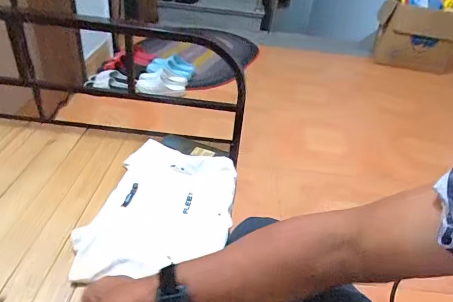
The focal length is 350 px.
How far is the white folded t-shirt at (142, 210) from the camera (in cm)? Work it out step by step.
Opposite edges: (71, 231), (228, 231)
Physical size: about 28.5 cm
Size in pixels = 228 - 71 = 157 px
Depth = focal length * physical size / size in pixels = 350 * 28.5 / 157 = 63.5 cm
